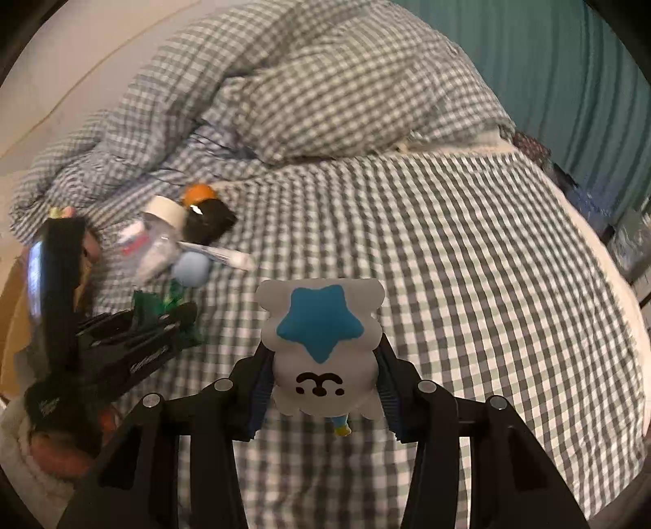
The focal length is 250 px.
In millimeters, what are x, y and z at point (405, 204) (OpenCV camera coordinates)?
(105, -89, 307)

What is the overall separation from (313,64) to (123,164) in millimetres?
384

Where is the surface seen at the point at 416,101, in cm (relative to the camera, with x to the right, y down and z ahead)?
(14.3, -26.8, 30.8)

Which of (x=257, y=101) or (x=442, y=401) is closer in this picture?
(x=442, y=401)

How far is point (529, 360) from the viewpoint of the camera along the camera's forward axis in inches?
6.49

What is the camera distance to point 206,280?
0.942 ft

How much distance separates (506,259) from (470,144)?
0.25 metres

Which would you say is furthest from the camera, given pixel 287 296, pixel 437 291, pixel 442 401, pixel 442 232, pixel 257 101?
pixel 257 101

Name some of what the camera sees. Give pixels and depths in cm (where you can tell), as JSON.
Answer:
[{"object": "matching pillow", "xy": [345, 101], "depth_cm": 29.5}, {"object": "rumpled checked duvet", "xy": [123, 134]}, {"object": "bed", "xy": [447, 243], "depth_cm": 25.9}, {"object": "teal curtain", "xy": [569, 72]}]

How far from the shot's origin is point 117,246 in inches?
10.85

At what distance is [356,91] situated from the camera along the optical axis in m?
0.29

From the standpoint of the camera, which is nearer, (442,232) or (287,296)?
(287,296)

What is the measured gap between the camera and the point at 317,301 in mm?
91

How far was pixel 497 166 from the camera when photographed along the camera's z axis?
31.4cm

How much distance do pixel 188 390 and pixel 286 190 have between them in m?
0.30

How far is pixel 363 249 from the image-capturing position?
0.26m

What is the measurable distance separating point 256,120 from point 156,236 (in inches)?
8.76

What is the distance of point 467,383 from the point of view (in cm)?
17.3
